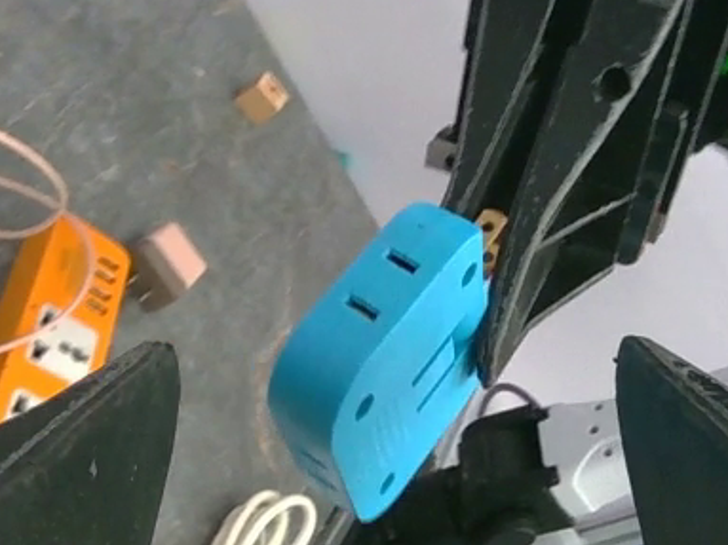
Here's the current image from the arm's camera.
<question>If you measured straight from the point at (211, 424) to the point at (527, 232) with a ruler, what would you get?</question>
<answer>36.7cm.</answer>
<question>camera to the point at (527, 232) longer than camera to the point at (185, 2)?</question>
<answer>Nope.</answer>
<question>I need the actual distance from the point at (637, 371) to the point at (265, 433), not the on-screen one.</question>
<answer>45.5cm.</answer>
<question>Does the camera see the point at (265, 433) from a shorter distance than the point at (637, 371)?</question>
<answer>Nope.</answer>
